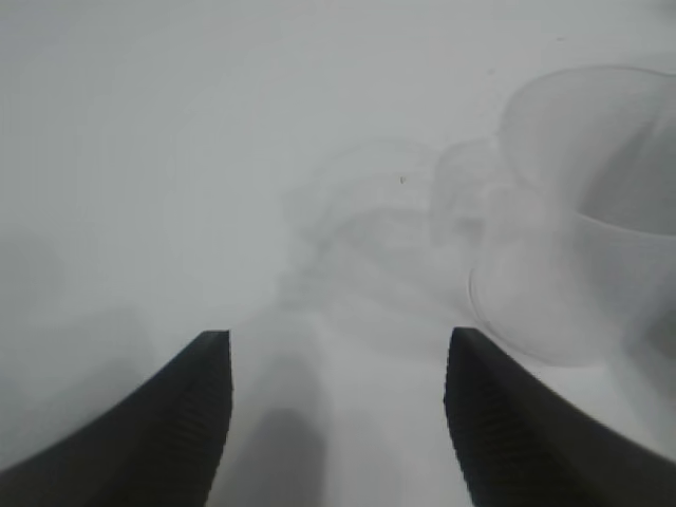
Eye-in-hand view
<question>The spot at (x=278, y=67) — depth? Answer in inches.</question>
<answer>about 12.0 inches</answer>
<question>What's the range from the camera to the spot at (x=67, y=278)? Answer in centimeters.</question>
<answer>about 22.1 centimeters</answer>
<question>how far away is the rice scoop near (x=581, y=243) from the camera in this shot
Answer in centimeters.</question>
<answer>about 22.8 centimeters</answer>
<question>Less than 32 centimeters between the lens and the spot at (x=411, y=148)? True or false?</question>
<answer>true</answer>
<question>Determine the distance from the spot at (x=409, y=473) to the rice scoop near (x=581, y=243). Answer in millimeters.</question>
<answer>about 119 millimeters</answer>
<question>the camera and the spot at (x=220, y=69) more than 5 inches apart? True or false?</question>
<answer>true</answer>
